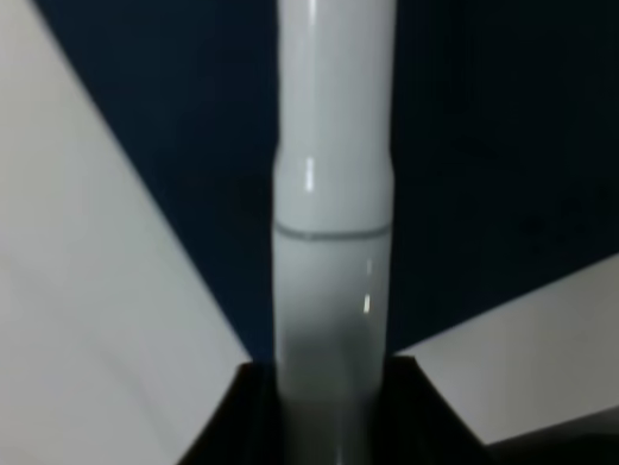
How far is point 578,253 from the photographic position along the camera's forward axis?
26.6 centimetres

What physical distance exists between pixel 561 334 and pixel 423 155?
0.11 m

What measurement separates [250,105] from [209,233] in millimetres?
45

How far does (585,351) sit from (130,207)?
0.624 feet

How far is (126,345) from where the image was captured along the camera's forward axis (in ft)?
0.84

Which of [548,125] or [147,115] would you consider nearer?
[147,115]

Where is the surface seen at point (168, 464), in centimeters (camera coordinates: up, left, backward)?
(-9.1, 5.5, -28.4)

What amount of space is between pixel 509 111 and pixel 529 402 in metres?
0.14

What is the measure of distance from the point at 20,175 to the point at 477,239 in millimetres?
151

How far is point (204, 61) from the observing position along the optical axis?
20.3cm

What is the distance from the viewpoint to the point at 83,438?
0.27 m

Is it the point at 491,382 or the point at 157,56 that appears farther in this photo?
the point at 491,382

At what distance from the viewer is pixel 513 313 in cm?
28.1

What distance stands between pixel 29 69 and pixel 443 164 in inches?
5.09

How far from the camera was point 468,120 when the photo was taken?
0.23 meters

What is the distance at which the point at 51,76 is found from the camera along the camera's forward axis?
207mm

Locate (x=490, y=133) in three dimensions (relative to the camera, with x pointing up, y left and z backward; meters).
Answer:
(0.032, -0.058, -0.233)

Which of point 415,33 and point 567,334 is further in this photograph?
point 567,334

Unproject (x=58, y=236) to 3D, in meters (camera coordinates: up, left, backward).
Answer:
(-0.001, 0.080, -0.231)

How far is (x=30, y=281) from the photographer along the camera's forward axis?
0.24 metres

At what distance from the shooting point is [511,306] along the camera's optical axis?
10.97 inches

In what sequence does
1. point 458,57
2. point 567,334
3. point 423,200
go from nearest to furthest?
1. point 458,57
2. point 423,200
3. point 567,334

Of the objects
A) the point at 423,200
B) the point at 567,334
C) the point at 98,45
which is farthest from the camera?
the point at 567,334
